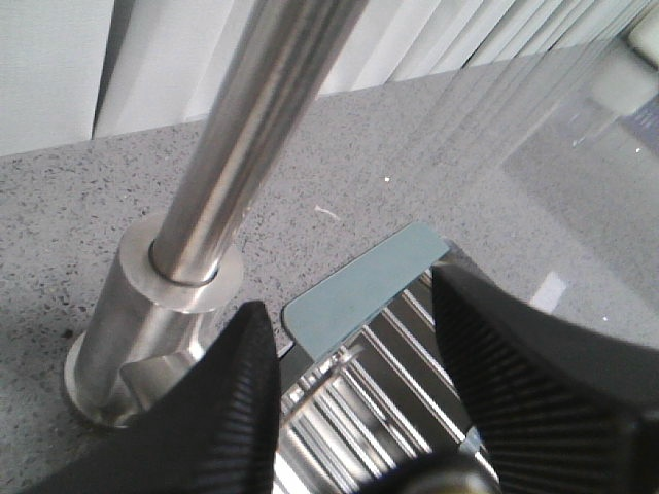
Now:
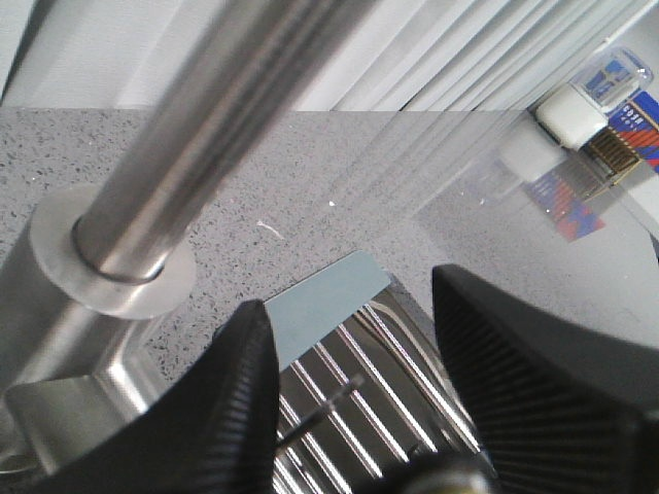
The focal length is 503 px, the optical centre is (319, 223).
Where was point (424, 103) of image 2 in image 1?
[490, 54]
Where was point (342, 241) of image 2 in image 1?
[398, 214]
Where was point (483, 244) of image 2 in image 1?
[555, 197]
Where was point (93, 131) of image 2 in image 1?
[167, 147]
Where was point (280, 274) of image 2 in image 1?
[338, 253]
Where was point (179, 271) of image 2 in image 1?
[229, 273]
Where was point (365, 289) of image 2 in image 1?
[423, 258]
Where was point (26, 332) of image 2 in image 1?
[127, 326]
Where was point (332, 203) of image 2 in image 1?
[387, 178]
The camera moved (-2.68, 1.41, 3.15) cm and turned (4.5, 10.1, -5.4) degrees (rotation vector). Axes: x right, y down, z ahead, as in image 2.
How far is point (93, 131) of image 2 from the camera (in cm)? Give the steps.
Match in image 1: (167, 147)
Lens distortion: small
Without the rotation = (167, 147) rotated by (-4.5, -10.1, 5.4) degrees = (73, 164)
Shift in y = 164 - 131 = 33 px
Pixels from centre = 164 - 223 = -59 px
Depth = (focal length × move down - pixels from centre × move ahead) / shift = (503 × 1.41 - (-59) × 3.15) / 33 = (709.23 - (-185.85)) / 33 = 895.08 / 33 = 27.1 cm
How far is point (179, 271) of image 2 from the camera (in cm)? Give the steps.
Match in image 1: (229, 273)
Lens distortion: small
Without the rotation = (229, 273) rotated by (-4.5, -10.1, 5.4) degrees = (125, 303)
Shift in x = 125 - 179 = -54 px
Pixels from centre = 125 - 319 = -194 px
Depth = (focal length × move right - pixels from centre × move ahead) / shift = (503 × (-2.68) - (-194) × 3.15) / (-54) = (-1348.04 - (-611.1)) / (-54) = -736.94 / (-54) = 13.6 cm
